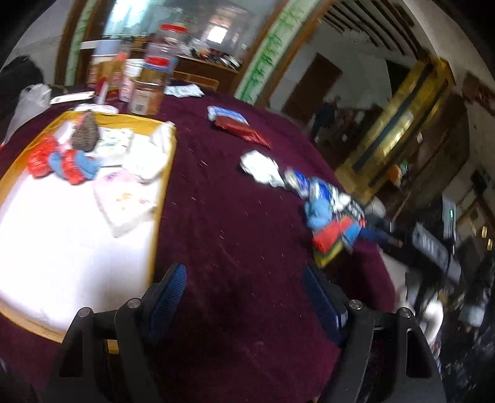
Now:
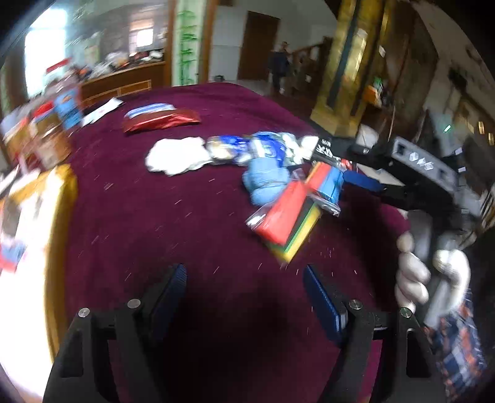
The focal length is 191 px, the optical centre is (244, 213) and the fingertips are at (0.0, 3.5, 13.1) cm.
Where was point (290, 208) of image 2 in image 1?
[332, 236]
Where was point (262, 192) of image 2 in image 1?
[316, 221]
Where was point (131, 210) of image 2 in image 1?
[226, 195]
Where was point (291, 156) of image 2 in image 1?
[333, 205]
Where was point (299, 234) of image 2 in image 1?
[330, 254]
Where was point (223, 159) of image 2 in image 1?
[292, 188]
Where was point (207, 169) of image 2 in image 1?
[280, 190]
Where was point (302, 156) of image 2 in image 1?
[337, 207]
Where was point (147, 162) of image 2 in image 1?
[243, 163]
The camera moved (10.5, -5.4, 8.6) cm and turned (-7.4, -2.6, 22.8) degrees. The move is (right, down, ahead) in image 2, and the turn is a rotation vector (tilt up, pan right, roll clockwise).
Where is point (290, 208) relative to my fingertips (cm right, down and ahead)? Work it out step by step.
Match in image 1: (332, 236)
Lens distortion: too large to triangulate
Depth by eye ≈ 19.2 cm
Right of the camera = (x - centre x) * depth / focal length = (290 - 244) * 19.2 / 191 = 4.6 cm
Down from the camera = (y - centre y) * depth / focal length = (208 - 213) * 19.2 / 191 = -0.5 cm
From the fingertips = (right, down, depth) - fingertips = (4.6, -0.5, 19.2) - (0.0, 3.5, 13.1) = (4.6, -4.0, 6.1) cm
If I closed now, would that point be between the fingertips? no
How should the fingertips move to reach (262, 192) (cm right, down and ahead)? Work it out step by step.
Match in image 1: (316, 221)
Lens distortion: too large to triangulate
Depth by eye ≈ 21.6 cm
Right of the camera = (x - centre x) * depth / focal length = (262 - 244) * 21.6 / 191 = 2.0 cm
Down from the camera = (y - centre y) * depth / focal length = (192 - 213) * 21.6 / 191 = -2.4 cm
From the fingertips = (right, down, depth) - fingertips = (2.0, -2.4, 21.6) - (0.0, 3.5, 13.1) = (2.0, -5.9, 8.5) cm
If I closed now, would that point be between the fingertips? no
